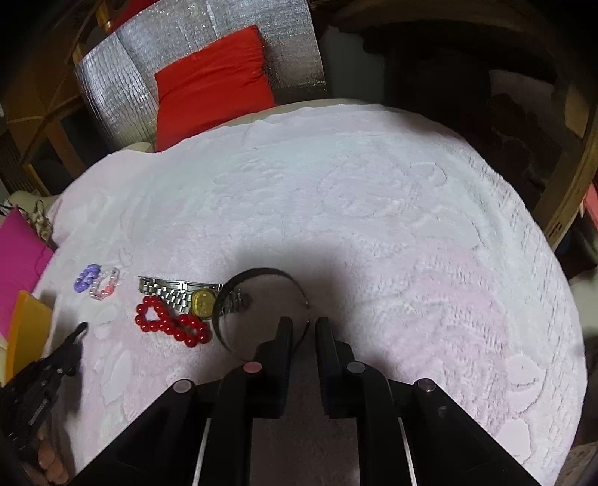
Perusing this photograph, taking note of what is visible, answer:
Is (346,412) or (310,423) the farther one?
(310,423)

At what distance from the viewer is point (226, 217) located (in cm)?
19.9

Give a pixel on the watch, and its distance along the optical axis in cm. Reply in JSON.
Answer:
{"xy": [203, 301], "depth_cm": 15.2}

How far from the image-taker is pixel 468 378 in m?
0.090

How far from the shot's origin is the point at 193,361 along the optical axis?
0.420 ft

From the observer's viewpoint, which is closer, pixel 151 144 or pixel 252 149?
pixel 252 149

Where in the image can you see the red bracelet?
(170, 325)

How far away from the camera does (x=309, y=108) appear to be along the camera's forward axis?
35.3 cm

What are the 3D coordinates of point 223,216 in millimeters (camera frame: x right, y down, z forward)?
(-73, -43, 201)

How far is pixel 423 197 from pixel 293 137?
0.624 ft

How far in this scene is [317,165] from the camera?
0.219 metres

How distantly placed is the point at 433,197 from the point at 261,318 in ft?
0.545

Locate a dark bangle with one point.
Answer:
[258, 271]

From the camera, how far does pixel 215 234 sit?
19.0 centimetres

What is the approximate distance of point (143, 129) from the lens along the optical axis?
70.7 cm

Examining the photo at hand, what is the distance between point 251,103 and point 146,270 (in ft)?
1.887

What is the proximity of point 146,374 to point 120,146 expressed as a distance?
1156 mm

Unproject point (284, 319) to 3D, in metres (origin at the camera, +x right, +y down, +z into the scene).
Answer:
(-0.009, 0.028, 0.115)

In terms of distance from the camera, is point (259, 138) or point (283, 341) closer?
point (283, 341)

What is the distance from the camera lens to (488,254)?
0.128 m
